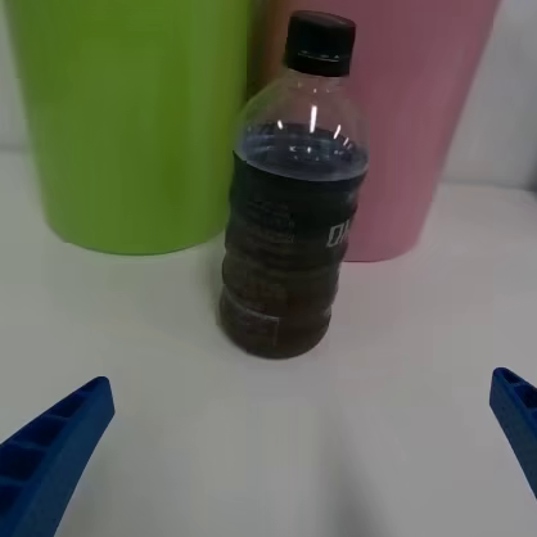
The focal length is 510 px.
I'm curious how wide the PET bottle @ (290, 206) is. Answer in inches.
roughly 2.5 inches
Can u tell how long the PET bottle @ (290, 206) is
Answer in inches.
roughly 7.3 inches
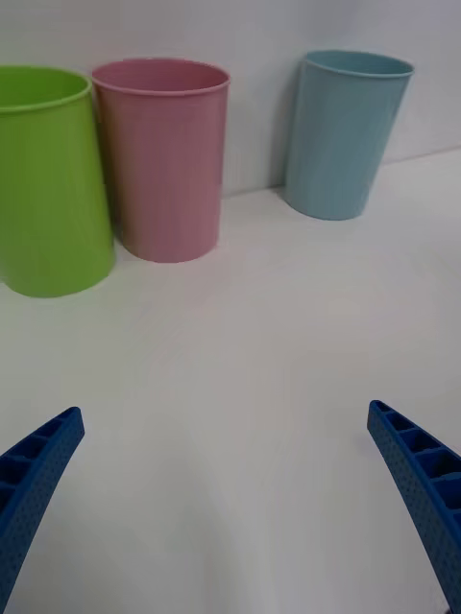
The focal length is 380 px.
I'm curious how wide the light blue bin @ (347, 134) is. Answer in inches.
roughly 6.1 inches
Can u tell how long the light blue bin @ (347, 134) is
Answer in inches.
roughly 10.7 inches
